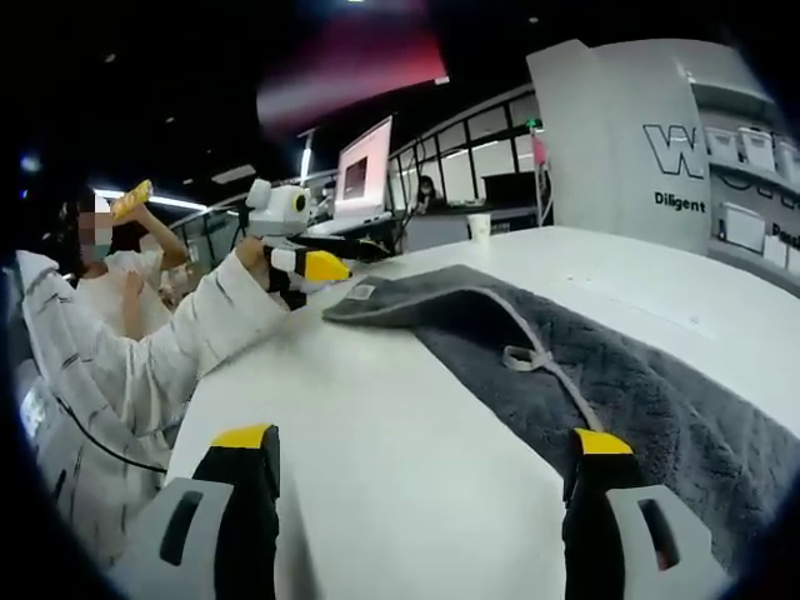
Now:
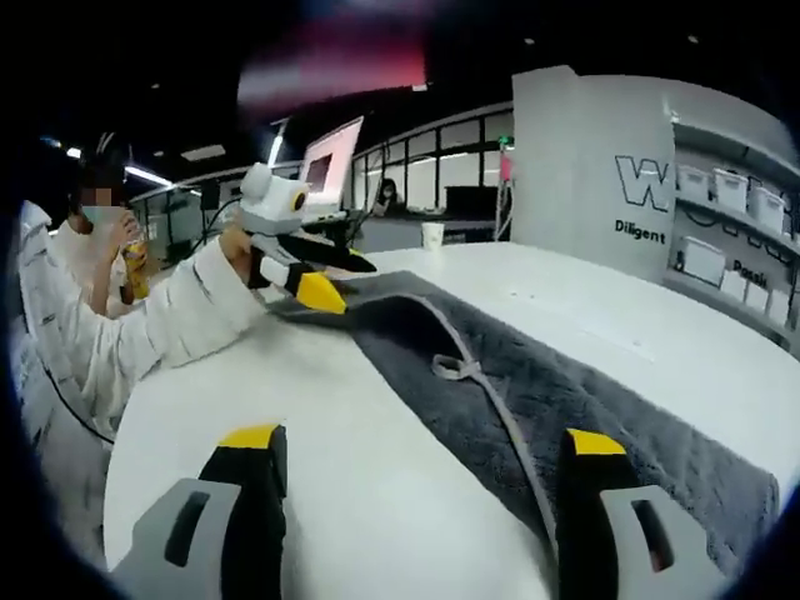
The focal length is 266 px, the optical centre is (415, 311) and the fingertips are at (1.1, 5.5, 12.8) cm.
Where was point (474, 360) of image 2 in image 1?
[545, 349]
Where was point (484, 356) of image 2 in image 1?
[554, 345]
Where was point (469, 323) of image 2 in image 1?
[538, 312]
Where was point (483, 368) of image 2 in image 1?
[555, 357]
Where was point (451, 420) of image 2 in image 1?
[528, 414]
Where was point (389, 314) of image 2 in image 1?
[455, 310]
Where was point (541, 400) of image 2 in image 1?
[616, 386]
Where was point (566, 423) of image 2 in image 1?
[643, 408]
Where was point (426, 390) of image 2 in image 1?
[499, 384]
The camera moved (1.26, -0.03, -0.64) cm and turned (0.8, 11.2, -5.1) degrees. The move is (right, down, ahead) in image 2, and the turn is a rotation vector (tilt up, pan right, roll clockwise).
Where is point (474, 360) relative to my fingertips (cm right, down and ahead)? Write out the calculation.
In image 1: (545, 349)
Lens distortion: small
Corrected for the turn = (545, 349) rotated by (-0.8, -11.2, 5.1) degrees = (482, 358)
Shift in x = 482 - 474 = 8 px, too small to triangulate
Depth ≈ 22.2 cm
Right of the camera ≈ 5.1 cm
Down from the camera ≈ 4.2 cm
From the fingertips = (right, down, depth) - fingertips = (5.1, 4.2, 22.2) - (1.1, 5.5, 12.8) = (4.0, -1.3, 9.4) cm
If I closed now, would that point be between the fingertips? no
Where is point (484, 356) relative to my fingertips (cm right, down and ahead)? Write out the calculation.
In image 1: (554, 345)
Lens distortion: small
Corrected for the turn = (554, 345) rotated by (-0.8, -11.2, 5.1) degrees = (490, 355)
Shift in x = 490 - 484 = 6 px, too small to triangulate
Depth ≈ 21.9 cm
Right of the camera ≈ 5.9 cm
Down from the camera ≈ 3.9 cm
From the fingertips = (right, down, depth) - fingertips = (5.9, 3.9, 21.9) - (1.1, 5.5, 12.8) = (4.8, -1.6, 9.1) cm
If I closed now, would that point be between the fingertips? no
